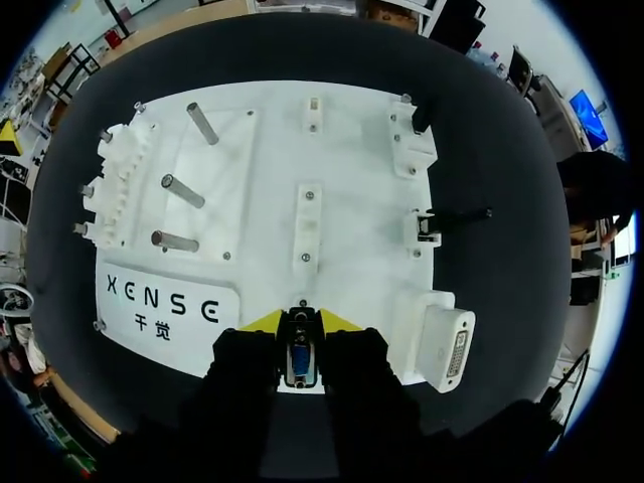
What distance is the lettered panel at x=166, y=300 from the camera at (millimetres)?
126
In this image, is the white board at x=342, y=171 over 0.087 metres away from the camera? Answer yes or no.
Yes.
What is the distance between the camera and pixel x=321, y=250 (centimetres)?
13.6
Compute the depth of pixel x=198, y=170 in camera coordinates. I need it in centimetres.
13.7
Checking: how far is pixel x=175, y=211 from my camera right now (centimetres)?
13.3
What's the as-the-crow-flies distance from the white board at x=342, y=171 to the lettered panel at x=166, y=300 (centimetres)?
16.0
